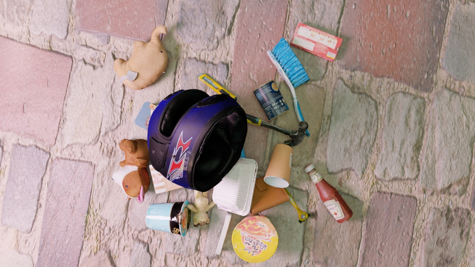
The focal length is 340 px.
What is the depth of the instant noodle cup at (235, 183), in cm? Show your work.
Edges: (240, 157), (229, 212)
Real size across the view ≈ 17.2 cm
Size in pixels = sqrt((240 - 229)^2 + (212 - 157)^2) = 56 px
Distance from the camera = focal length * real size / size in pixels = 340 * 17.2 / 56 = 104.4 cm
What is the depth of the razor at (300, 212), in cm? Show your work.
Edges: (284, 188), (309, 217)
Real size across the view ≈ 12.2 cm
Size in pixels = sqrt((309 - 284)^2 + (217 - 188)^2) = 38 px
Distance from the camera = focal length * real size / size in pixels = 340 * 12.2 / 38 = 109.2 cm
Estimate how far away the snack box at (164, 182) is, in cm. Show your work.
Edges: (149, 165), (181, 187)
Real size across the view ≈ 12.6 cm
Size in pixels = sqrt((181 - 149)^2 + (187 - 165)^2) = 39 px
Distance from the camera = focal length * real size / size in pixels = 340 * 12.6 / 39 = 109.8 cm
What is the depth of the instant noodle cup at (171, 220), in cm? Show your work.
Edges: (145, 217), (190, 217)
Real size across the view ≈ 14.2 cm
Size in pixels = 190 - 145 = 45 px
Distance from the camera = focal length * real size / size in pixels = 340 * 14.2 / 45 = 107.3 cm
